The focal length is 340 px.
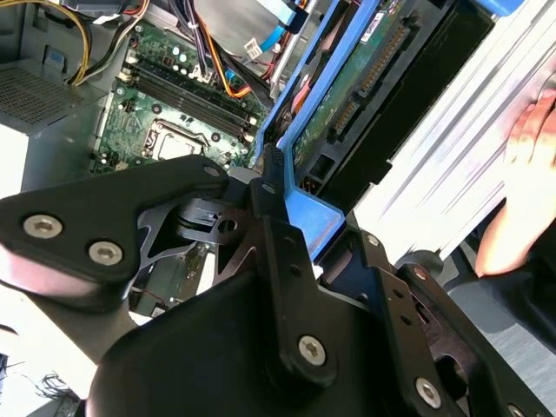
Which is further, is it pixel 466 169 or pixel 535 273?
pixel 535 273

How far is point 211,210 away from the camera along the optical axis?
106 millimetres

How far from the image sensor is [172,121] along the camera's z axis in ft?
1.335

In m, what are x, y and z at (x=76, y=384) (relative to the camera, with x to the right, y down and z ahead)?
(-0.037, 0.033, 0.063)

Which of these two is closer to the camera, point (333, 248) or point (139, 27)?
point (333, 248)

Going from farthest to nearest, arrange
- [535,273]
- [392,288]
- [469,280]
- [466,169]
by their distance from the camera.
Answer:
[469,280], [535,273], [466,169], [392,288]

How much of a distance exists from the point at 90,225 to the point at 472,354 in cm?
10.0

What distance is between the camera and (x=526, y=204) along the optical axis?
0.461 metres

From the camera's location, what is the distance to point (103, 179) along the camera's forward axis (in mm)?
84

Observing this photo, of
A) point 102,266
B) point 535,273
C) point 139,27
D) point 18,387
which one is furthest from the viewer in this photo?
point 18,387

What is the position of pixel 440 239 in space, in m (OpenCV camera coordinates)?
(0.246, 0.049, 0.514)

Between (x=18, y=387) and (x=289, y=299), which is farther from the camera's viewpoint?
(x=18, y=387)

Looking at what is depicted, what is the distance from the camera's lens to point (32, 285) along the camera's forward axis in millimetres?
62

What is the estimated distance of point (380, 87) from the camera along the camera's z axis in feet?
0.400

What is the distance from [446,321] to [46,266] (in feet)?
0.335

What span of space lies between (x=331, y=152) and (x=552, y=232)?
548 millimetres

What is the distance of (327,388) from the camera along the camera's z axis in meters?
0.064

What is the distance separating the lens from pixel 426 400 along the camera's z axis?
0.065 m

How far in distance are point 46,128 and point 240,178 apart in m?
0.258

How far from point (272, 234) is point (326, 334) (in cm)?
2.9

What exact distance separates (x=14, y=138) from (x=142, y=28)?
6.78 inches

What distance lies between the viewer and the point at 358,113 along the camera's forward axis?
0.127 m

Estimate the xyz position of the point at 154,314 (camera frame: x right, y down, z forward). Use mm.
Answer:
(-129, 114, 359)
